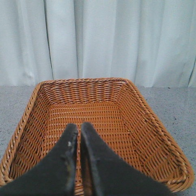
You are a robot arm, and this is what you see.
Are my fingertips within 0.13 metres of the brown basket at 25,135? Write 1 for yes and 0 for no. 0
